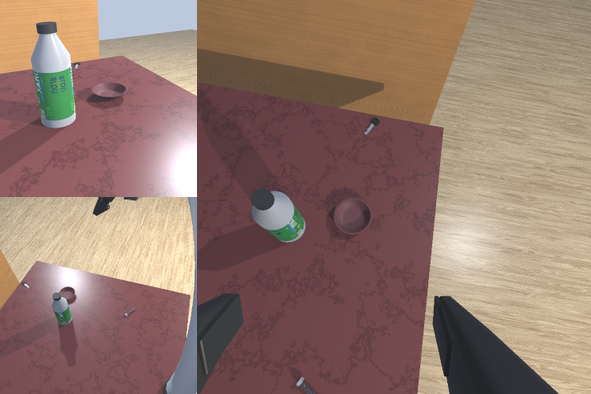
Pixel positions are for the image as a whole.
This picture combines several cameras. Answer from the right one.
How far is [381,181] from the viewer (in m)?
0.609

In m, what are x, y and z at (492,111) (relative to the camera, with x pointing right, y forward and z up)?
(0.676, 1.904, 0.590)

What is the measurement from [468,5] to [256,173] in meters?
0.614

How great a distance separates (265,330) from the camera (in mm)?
485

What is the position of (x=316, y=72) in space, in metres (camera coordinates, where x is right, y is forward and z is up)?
(-0.260, 0.895, 0.412)

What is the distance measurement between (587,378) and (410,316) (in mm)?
1400

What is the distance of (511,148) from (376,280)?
1583 millimetres

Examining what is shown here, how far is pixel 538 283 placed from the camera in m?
1.512

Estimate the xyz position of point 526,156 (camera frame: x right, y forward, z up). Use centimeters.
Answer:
(85.4, 179.8, 26.0)

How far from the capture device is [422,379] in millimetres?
1299

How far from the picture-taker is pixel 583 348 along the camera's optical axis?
1.420 meters

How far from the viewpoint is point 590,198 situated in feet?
5.689

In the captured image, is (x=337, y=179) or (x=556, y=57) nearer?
(x=337, y=179)

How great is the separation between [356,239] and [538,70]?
7.207 feet

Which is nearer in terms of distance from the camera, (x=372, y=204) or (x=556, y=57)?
(x=372, y=204)

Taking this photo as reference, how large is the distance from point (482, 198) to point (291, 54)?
126.2 cm

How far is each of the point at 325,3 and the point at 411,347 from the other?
2.622ft

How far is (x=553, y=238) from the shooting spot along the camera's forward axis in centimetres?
161.4

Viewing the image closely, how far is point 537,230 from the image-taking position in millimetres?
1621

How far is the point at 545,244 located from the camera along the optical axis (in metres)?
1.595
